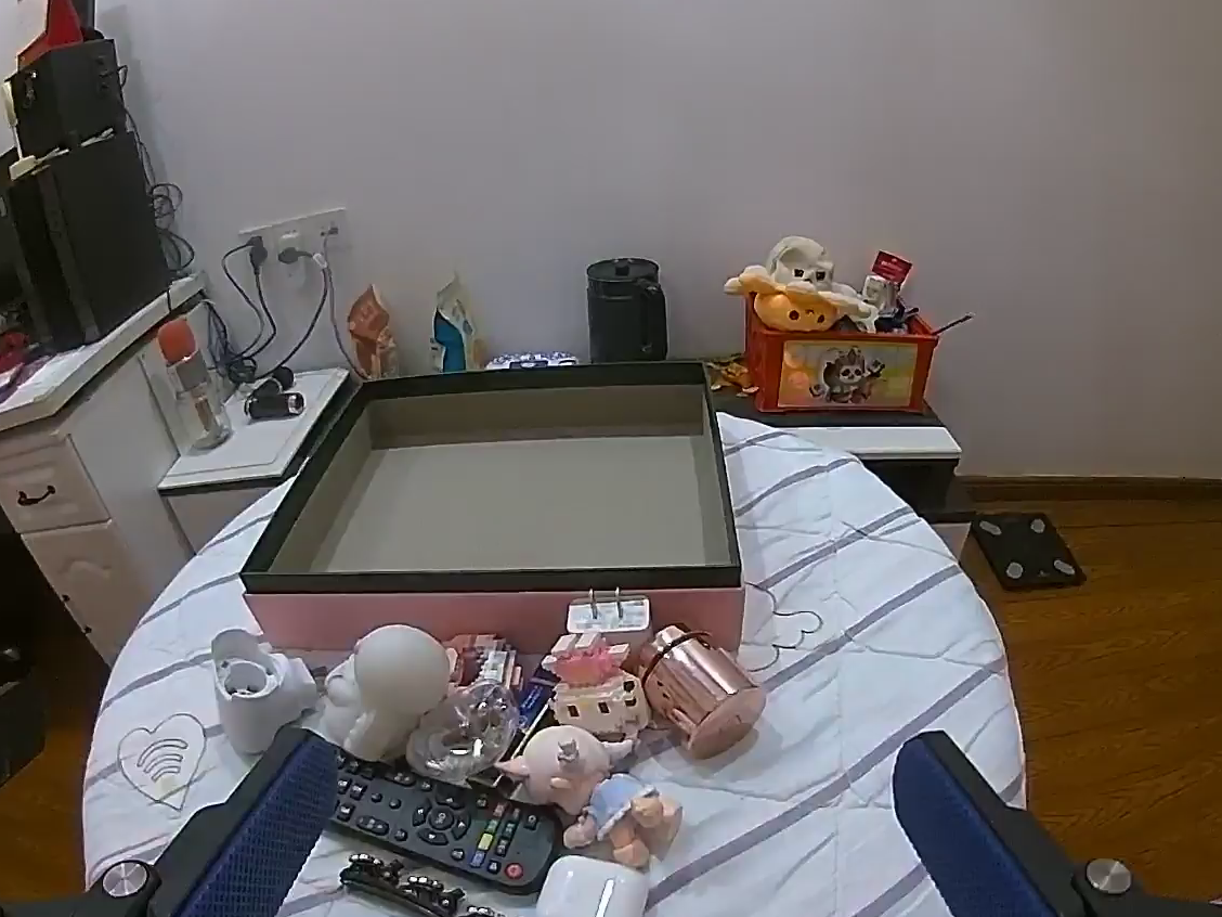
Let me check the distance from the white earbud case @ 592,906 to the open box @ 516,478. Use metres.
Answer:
The distance is about 0.319 metres.
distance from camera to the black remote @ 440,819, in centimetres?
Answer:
Approximately 27.6 centimetres.
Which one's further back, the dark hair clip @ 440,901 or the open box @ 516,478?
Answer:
The open box is more distant.
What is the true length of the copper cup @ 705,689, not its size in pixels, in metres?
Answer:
Approximately 0.066 metres.
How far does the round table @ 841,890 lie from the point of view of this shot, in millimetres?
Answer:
The depth is 245 millimetres.
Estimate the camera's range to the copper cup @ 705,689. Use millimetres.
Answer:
About 291 millimetres.
